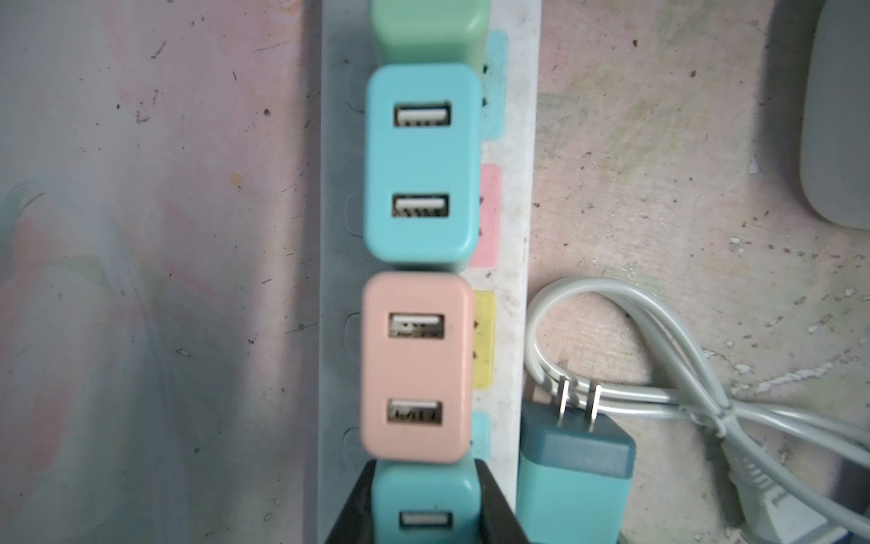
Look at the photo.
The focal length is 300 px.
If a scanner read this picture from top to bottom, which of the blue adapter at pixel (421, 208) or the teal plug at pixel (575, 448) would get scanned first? the blue adapter
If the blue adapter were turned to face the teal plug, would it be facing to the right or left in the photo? right
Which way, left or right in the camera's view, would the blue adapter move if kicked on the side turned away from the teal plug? right
